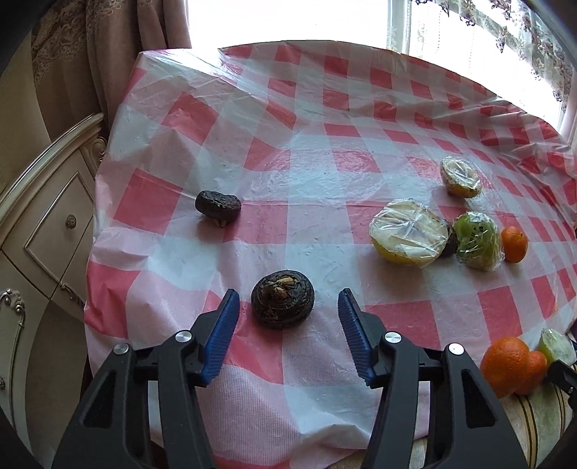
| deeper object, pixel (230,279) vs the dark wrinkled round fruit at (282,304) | Pixel (230,279) |
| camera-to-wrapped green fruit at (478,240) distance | 145 millimetres |
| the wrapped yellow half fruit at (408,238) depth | 147 millimetres |
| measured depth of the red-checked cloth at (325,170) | 255 millimetres |
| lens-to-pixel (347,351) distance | 126 millimetres |
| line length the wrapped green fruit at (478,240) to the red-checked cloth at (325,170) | 187 millimetres |
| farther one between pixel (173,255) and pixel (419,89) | Pixel (419,89) |
